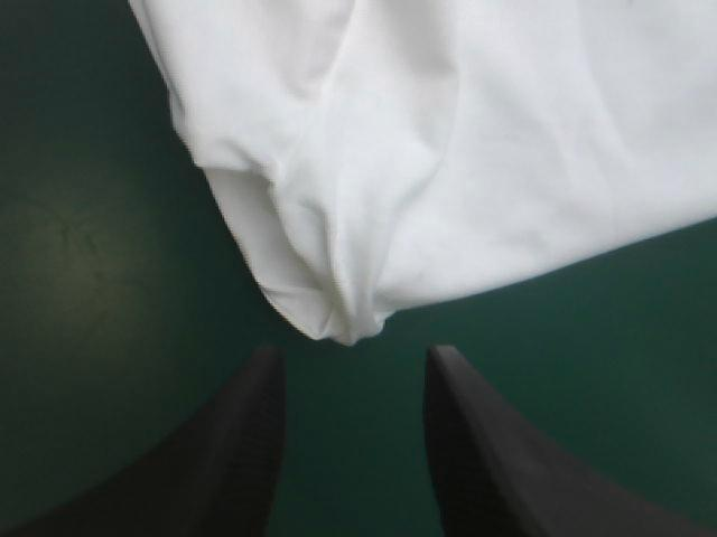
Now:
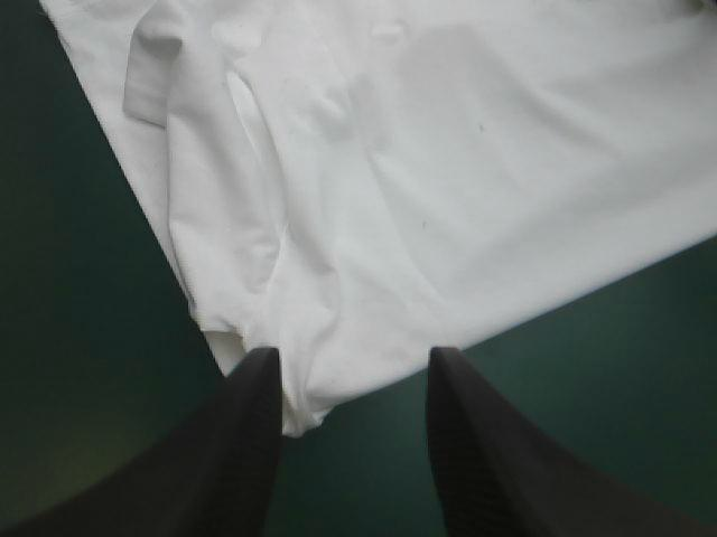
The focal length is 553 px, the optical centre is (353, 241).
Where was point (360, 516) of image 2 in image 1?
[415, 448]
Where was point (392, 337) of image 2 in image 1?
[527, 210]
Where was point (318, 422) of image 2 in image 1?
[379, 327]
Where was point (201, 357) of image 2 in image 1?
[188, 193]
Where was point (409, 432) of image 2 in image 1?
[511, 350]
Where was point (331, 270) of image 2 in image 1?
[448, 69]
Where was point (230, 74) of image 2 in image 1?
out of view
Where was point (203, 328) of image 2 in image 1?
[200, 160]
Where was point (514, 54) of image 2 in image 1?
out of view
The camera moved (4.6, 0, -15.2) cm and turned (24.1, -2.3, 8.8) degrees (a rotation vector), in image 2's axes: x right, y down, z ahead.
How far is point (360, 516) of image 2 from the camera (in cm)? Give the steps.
Match in image 1: (415, 448)
Lens distortion: small
Without the rotation = (415, 448) rotated by (-24.1, 2.3, -8.8) degrees = (524, 769)
Parallax in y = 769 − 516 = 253 px
Pixels from centre = 769 − 241 = 528 px
Depth = (focal length × move down − pixels from centre × move ahead) ÷ parallax = (553 × 0 − 528 × (-15.2)) ÷ 253 = (0 − (-8025.6)) ÷ 253 = 8025.6 ÷ 253 = 31.7 cm
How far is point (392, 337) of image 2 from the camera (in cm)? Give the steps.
Match in image 1: (527, 210)
Lens distortion: small
Without the rotation = (527, 210) rotated by (-24.1, 2.3, -8.8) degrees = (574, 421)
Parallax in x = 574 − 392 = 182 px
Pixels from centre = 574 − 353 = 221 px
Depth = (focal length × move right − pixels from centre × move ahead) ÷ parallax = (553 × 4.6 − 221 × (-15.2)) ÷ 182 = (2543.8 − (-3359.2)) ÷ 182 = 5903 ÷ 182 = 32.4 cm
